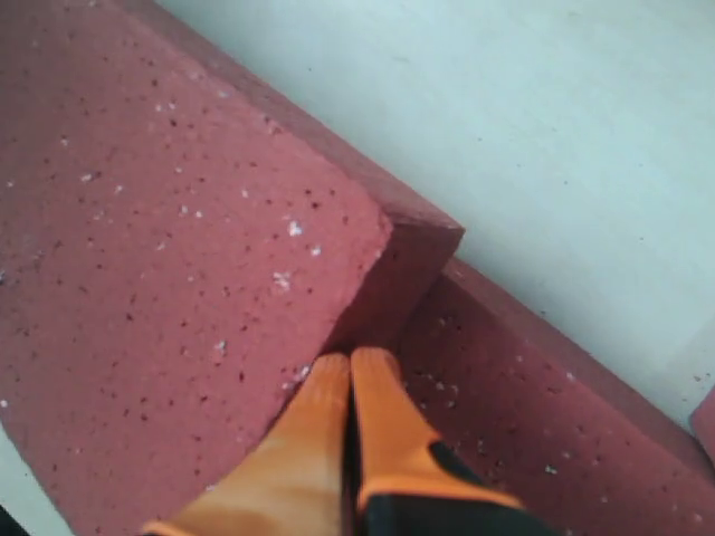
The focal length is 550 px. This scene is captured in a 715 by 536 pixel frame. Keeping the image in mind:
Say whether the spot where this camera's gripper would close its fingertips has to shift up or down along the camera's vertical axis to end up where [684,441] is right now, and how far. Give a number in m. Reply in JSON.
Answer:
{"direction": "down", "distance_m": 0.028}

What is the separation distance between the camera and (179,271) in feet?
0.411

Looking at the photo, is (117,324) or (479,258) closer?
(117,324)

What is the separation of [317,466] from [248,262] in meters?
0.055

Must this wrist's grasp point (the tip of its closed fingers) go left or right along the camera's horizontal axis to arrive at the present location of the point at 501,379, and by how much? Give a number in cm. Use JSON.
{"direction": "right", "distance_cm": 4.1}

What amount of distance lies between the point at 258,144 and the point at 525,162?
114mm

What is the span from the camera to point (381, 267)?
0.113 m

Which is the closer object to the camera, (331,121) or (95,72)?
(95,72)

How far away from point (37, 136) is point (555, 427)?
0.156m

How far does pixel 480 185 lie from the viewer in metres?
0.202

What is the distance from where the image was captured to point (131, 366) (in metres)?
0.130

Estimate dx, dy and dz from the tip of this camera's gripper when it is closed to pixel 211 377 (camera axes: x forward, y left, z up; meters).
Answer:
(0.002, 0.031, 0.003)

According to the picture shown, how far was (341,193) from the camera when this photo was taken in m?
0.111

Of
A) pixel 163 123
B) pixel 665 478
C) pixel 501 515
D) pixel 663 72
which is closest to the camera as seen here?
pixel 501 515

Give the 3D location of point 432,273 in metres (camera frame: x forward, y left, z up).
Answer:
(0.146, -0.020, -0.007)

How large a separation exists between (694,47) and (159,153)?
171 millimetres

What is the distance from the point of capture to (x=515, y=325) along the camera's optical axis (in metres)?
0.160

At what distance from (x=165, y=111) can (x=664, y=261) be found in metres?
0.166

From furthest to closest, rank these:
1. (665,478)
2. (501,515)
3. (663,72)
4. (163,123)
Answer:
(663,72), (665,478), (163,123), (501,515)

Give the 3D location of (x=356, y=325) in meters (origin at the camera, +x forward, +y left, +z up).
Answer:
(0.121, 0.000, -0.018)

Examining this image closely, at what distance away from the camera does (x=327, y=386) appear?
0.096 meters

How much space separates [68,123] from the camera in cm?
13.5

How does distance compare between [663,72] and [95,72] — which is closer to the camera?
[95,72]

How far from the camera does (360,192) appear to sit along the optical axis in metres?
0.109

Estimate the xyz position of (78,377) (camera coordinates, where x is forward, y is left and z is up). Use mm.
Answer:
(136, 68, -32)

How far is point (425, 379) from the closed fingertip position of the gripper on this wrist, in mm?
47

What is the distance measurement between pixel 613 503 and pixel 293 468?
0.118m
